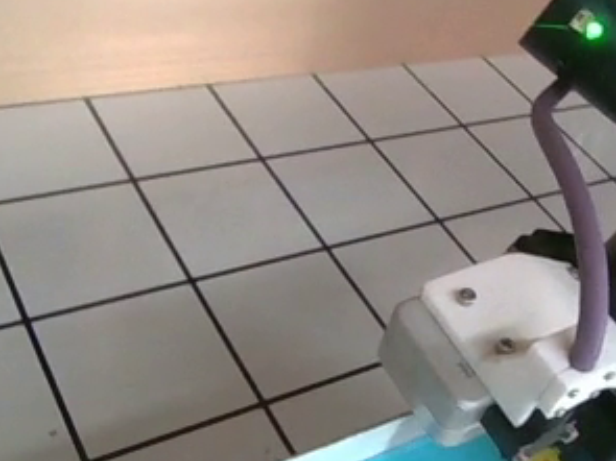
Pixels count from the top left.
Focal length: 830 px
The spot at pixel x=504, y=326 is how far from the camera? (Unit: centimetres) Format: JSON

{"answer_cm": 24.0}

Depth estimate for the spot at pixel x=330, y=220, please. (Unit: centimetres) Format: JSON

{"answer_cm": 59.4}

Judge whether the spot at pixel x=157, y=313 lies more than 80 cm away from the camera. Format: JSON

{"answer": false}

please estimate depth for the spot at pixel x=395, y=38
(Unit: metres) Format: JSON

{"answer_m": 0.753}

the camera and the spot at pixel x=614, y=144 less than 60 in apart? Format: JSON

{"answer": true}

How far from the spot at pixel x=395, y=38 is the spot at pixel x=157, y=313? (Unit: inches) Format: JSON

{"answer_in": 14.9}

